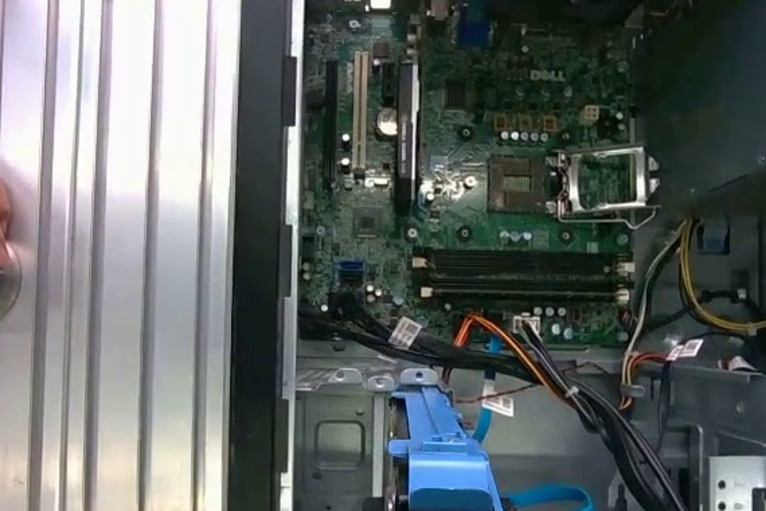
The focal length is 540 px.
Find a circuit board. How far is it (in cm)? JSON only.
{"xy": [505, 94], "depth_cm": 39.7}
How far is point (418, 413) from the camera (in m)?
0.18
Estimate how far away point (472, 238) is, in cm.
39.2
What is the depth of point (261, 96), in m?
0.23
